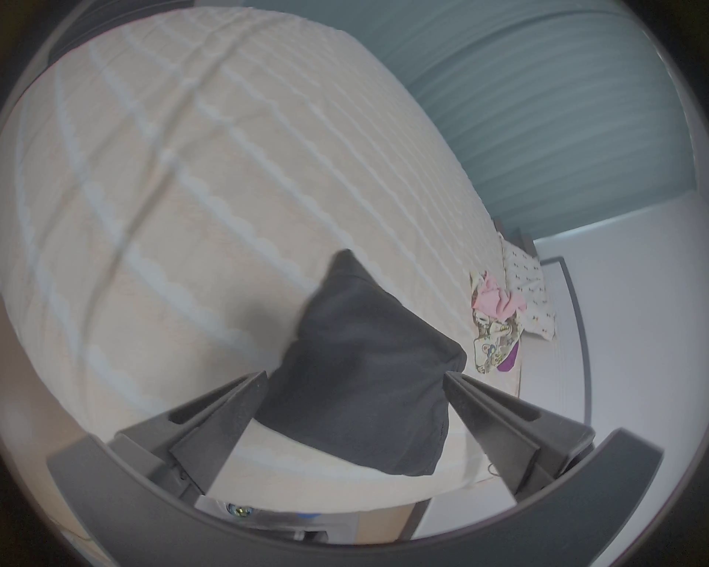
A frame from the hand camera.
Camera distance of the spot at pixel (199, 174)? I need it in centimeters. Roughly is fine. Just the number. 13
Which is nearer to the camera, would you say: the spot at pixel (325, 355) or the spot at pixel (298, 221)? spot at pixel (325, 355)
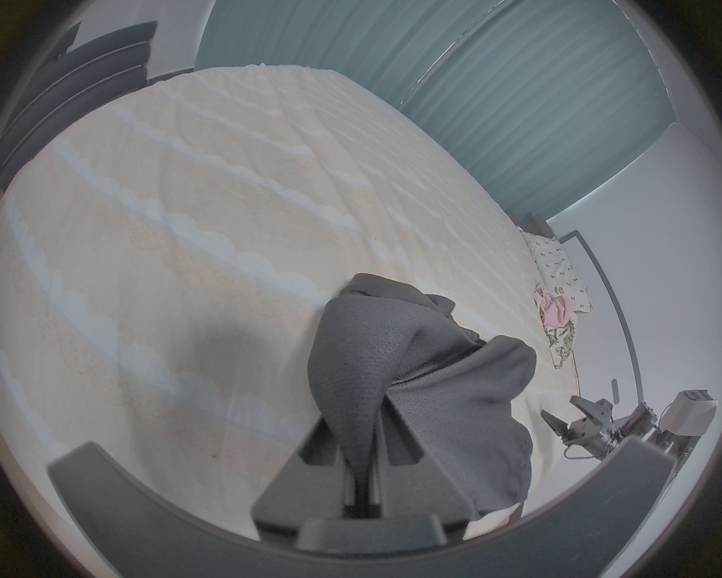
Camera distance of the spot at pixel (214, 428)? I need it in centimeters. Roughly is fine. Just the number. 7
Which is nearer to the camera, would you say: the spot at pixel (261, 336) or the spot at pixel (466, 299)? spot at pixel (261, 336)
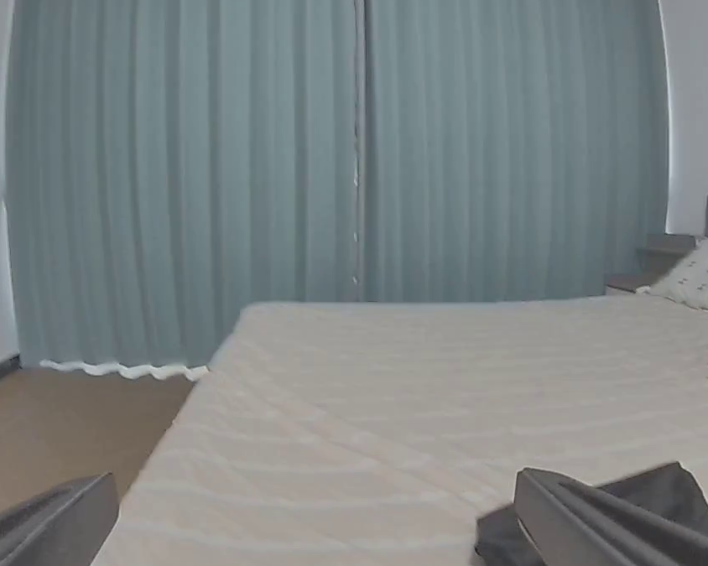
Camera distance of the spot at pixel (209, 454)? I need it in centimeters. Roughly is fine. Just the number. 55
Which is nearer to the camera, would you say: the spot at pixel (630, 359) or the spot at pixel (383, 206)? spot at pixel (630, 359)
